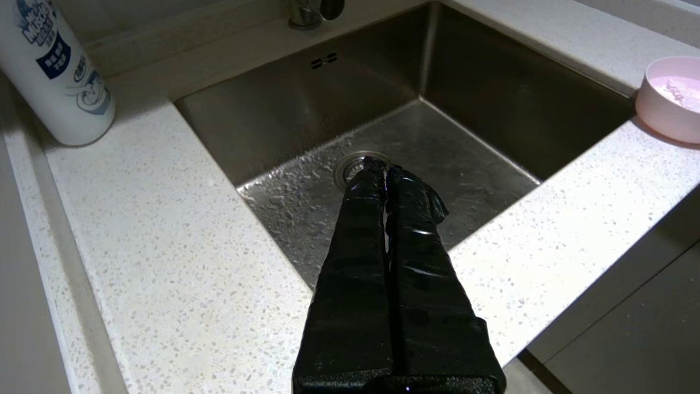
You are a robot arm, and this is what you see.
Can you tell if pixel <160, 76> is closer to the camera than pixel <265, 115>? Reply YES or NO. YES.
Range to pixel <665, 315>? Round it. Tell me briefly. Estimated at 25 in.
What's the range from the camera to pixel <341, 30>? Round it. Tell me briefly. About 24 in from the camera.
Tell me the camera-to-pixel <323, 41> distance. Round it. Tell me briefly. That's 24 in.
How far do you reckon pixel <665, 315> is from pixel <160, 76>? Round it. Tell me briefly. 34 in or so.
